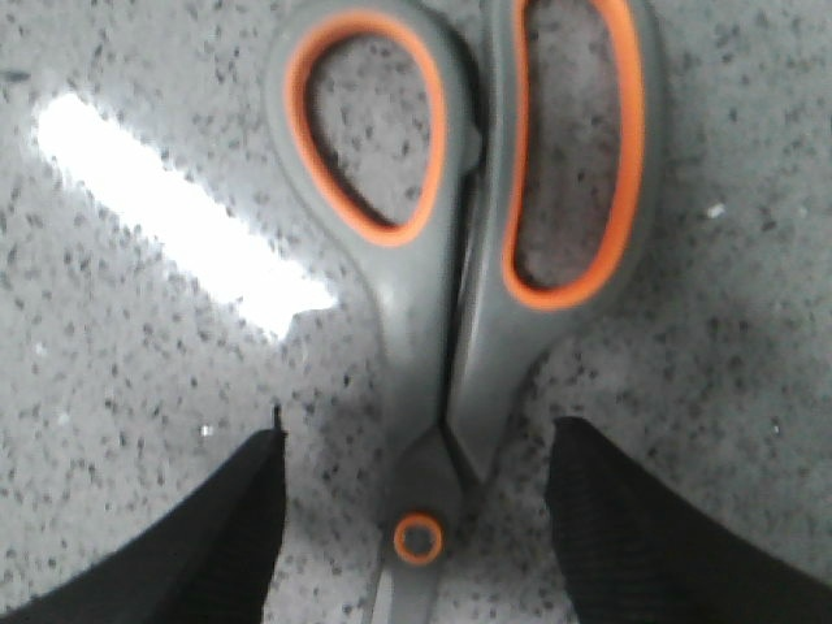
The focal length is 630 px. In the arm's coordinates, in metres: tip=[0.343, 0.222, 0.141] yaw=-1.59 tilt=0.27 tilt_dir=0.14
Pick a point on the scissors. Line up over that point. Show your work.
Scissors: pixel (466, 325)
Going straight down, the gripper lands at: (427, 442)
Gap right in the picture: about 0.010 m
Gap up in the picture: about 0.025 m
Picture right, in the arm's axes = (cos(yaw), sin(yaw)) = (cos(-1.59), sin(-1.59)) = (-0.019, -1.000)
Picture up, in the arm's axes = (-sin(yaw), cos(yaw)) = (1.000, -0.019)
Move = gap right * picture right + gap up * picture up = 0.010 * (-0.019, -1.000) + 0.025 * (1.000, -0.019) = (0.025, -0.010) m
Goal = tip + move = (0.343, 0.222) + (0.025, -0.010) = (0.368, 0.212) m
Length of the move = sqrt(0.025^2 + (-0.010)^2) = 0.027 m
Already lined up (within 0.02 m)? 0.027 >= 0.02, so no
